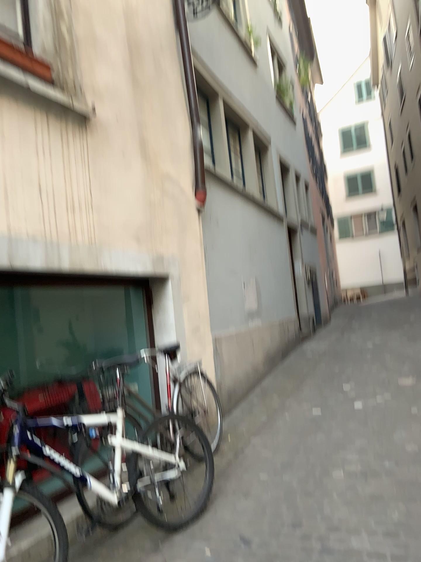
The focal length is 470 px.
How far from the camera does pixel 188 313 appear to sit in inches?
168

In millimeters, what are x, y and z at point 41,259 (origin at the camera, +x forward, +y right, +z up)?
(2754, -991, 119)

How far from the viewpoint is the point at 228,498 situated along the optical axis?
2998 mm

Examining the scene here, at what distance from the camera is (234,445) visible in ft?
12.8

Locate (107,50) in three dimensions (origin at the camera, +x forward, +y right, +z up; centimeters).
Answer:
(356, -78, 173)

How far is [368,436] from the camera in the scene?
147 inches

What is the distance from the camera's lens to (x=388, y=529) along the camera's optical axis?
8.07ft

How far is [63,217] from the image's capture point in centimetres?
294

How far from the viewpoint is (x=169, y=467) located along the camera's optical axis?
2.67 metres

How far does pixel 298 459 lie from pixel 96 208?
2.32m

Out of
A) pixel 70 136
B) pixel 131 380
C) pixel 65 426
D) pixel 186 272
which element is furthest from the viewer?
pixel 186 272

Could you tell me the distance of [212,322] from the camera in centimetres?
480

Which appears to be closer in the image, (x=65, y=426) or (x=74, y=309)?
(x=65, y=426)

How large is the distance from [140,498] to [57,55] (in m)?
2.84

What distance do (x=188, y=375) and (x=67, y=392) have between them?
1.34 m

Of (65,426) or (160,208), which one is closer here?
(65,426)

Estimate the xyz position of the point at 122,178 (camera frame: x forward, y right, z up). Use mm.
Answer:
(3535, -664, 761)

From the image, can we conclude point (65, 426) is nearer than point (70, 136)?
Yes

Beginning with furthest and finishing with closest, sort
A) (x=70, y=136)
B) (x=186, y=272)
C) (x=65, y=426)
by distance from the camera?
(x=186, y=272) → (x=70, y=136) → (x=65, y=426)

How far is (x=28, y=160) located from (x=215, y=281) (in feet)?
8.48

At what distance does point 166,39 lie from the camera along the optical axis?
15.2 ft

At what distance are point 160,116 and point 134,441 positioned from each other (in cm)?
274

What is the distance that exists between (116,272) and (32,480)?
5.04 ft
